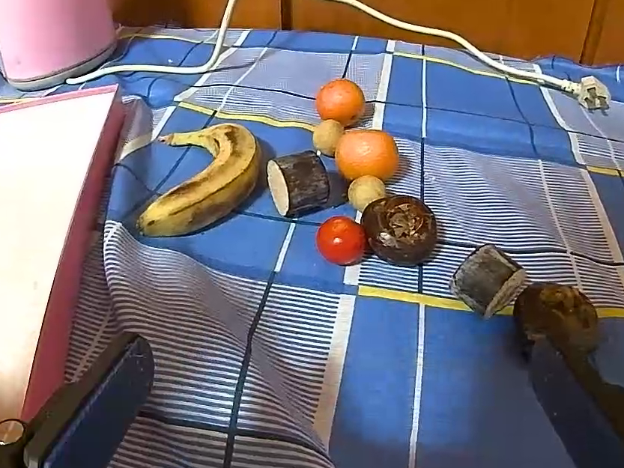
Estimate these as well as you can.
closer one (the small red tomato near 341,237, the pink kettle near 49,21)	small red tomato
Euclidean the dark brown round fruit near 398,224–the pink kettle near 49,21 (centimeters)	40.4
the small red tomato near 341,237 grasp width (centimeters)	2.6
